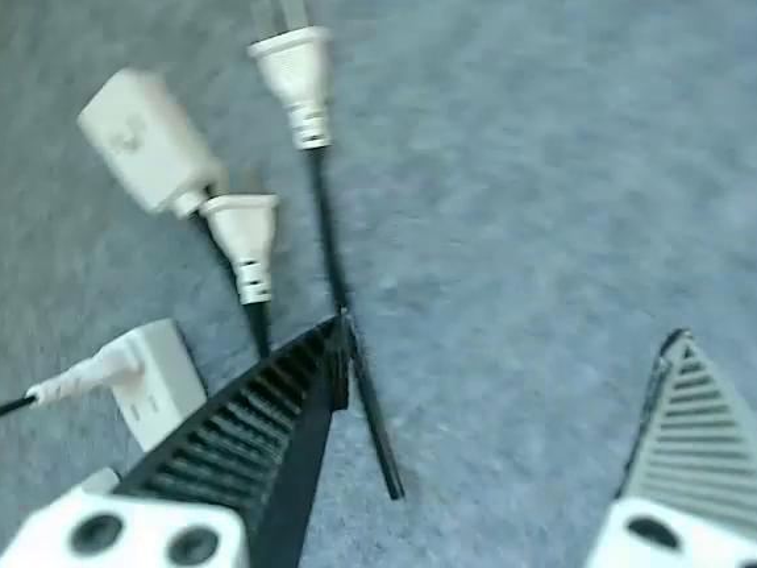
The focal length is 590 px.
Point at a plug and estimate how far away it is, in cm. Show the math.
Location: (158, 156)
Endpoints: (105, 83), (197, 209)
Apparent span = sqrt((197 - 105)^2 + (209 - 83)^2) = 156 px
Real span ≈ 5.7 cm
Depth = focal length * real span / apparent span = 590 * 5.7 / 156 = 21.6 cm
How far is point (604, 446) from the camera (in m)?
0.18
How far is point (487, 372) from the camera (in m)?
0.20
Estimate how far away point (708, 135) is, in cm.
16.2
